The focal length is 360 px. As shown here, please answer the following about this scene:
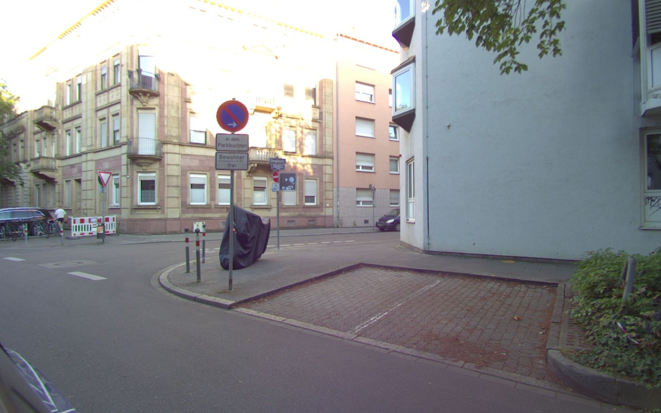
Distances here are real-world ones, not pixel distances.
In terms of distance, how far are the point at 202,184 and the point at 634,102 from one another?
1976 centimetres

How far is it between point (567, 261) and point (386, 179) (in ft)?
69.1

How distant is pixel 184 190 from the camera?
20.8 m

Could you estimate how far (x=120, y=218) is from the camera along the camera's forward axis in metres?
20.5

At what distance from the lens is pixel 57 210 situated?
910 inches

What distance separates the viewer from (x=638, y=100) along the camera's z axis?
25.7 ft

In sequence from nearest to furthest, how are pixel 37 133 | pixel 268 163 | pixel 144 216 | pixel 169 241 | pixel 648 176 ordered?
pixel 648 176 < pixel 268 163 < pixel 169 241 < pixel 144 216 < pixel 37 133

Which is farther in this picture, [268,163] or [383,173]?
[383,173]

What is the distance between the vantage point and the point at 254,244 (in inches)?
359

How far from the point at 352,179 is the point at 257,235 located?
1883 cm

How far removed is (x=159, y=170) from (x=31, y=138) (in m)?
18.1

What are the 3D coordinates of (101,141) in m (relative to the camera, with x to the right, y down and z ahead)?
(-14.67, -4.04, 22.49)

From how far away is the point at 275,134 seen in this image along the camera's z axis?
2372 centimetres

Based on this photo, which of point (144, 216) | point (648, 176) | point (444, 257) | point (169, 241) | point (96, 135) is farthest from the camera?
point (96, 135)

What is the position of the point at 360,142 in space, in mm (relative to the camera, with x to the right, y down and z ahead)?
(2406, -4871, 27968)

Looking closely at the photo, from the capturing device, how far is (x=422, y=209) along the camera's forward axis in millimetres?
10733

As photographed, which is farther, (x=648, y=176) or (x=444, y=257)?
(x=444, y=257)

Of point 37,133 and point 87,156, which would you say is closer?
point 87,156

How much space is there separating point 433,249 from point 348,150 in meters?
17.8

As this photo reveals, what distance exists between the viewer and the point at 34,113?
26046 millimetres

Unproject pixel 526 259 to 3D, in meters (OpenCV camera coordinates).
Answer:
(4.89, 1.29, 9.03)

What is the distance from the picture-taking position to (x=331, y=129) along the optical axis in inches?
1043

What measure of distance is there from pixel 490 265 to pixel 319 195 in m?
18.0
